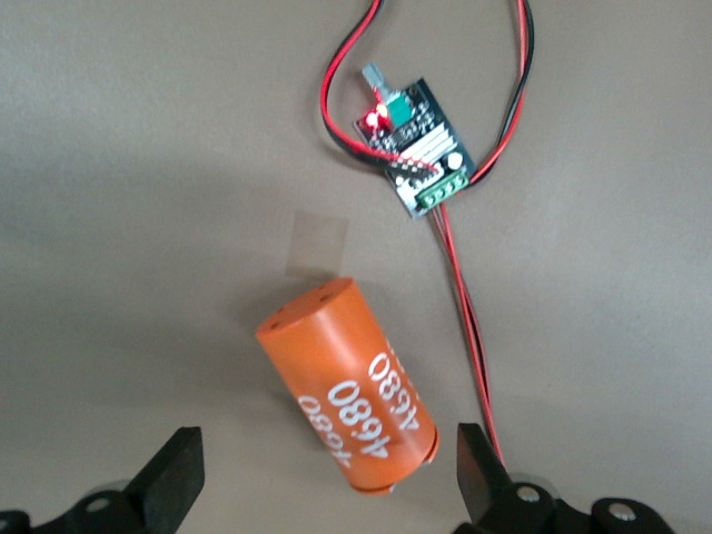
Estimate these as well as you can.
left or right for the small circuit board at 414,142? right
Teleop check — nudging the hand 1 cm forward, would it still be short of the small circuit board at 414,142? yes
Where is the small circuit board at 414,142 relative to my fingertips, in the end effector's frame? right 3.4 cm, up 11.5 cm and forward 2.9 cm
